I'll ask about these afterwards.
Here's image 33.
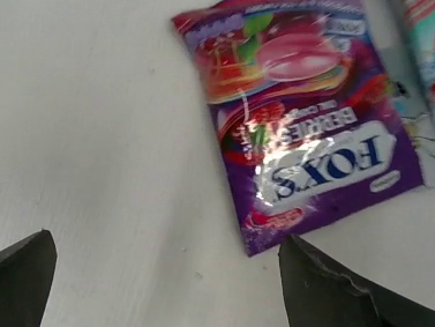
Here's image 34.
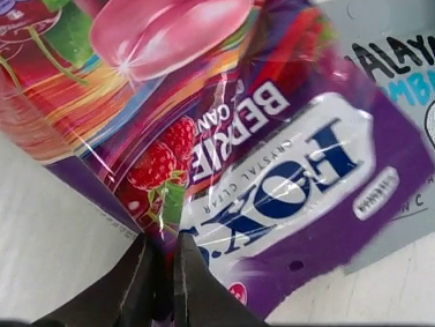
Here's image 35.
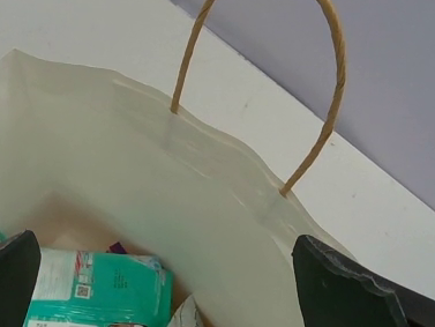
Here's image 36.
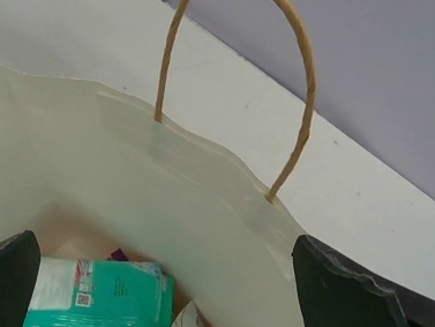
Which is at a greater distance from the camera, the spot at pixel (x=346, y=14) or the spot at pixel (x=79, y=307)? spot at pixel (x=346, y=14)
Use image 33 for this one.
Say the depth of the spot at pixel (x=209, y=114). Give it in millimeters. 319
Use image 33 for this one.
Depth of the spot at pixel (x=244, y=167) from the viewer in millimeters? 292
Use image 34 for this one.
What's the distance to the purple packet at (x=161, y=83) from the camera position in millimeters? 139
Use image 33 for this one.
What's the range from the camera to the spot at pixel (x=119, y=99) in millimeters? 310
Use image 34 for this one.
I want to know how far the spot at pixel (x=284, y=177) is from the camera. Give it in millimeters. 151
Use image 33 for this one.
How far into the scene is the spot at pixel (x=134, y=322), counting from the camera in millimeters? 283
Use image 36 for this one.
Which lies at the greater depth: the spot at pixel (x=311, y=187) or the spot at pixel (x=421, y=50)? spot at pixel (x=311, y=187)
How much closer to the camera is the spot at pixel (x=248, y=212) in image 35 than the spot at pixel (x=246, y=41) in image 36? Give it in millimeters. 416
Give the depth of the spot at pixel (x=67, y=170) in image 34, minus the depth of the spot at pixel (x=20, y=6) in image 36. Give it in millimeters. -548
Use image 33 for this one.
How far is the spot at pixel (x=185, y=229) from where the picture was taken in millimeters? 300
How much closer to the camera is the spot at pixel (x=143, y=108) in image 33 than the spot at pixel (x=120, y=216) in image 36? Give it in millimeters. 77
